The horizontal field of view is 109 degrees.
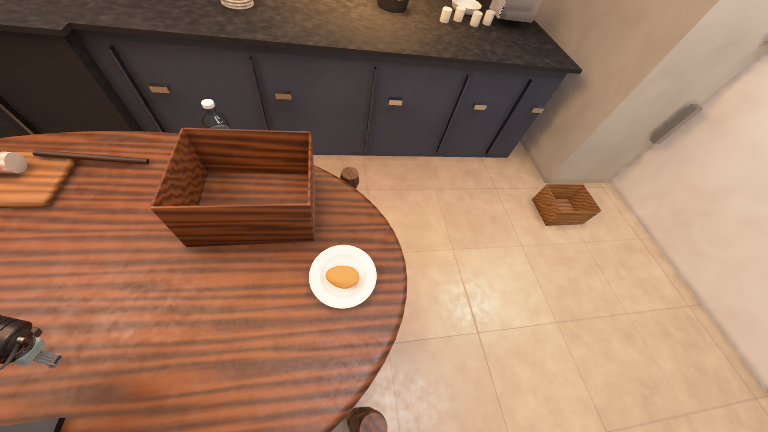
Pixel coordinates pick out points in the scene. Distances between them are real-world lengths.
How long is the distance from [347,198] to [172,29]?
1427mm

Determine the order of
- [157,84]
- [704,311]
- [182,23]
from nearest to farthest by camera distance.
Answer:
1. [182,23]
2. [157,84]
3. [704,311]

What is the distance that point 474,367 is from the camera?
172.1 centimetres

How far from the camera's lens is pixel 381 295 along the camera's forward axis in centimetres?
106.9

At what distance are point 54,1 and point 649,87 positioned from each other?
3.750m

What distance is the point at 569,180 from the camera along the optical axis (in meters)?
2.809

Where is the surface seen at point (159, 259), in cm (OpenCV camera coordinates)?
(-82.7, 16.0, 101.8)

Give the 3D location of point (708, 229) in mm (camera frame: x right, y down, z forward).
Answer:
(2572, 107, 2190)

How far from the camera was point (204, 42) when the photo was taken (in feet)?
5.458

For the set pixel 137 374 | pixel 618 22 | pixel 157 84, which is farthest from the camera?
pixel 618 22

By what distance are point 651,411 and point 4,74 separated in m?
4.349

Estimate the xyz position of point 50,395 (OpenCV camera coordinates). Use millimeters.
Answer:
(-928, 499, 769)

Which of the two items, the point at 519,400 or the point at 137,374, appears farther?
the point at 519,400

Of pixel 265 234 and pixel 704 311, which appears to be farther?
pixel 704 311

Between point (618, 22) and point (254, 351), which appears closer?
point (254, 351)

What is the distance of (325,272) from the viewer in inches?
42.58

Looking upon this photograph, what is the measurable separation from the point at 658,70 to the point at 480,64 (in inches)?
46.06

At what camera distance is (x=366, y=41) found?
1.825 metres

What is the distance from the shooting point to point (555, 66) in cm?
205.4

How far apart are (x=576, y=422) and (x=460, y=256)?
1178 mm

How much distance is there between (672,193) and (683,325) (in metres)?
1.099

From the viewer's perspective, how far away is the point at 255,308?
97.4 cm

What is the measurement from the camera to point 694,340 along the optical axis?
205.6cm
